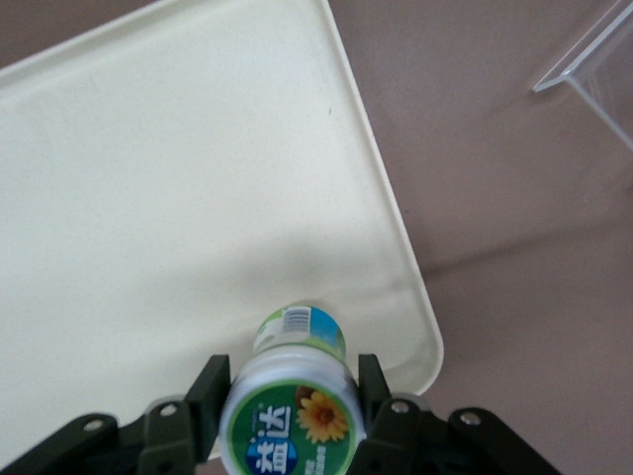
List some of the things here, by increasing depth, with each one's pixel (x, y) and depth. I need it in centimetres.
clear plastic container: [294, 408]; 13.5 cm
clear plastic container: [598, 66]; 21.3 cm
white tray: [176, 175]; 23.2 cm

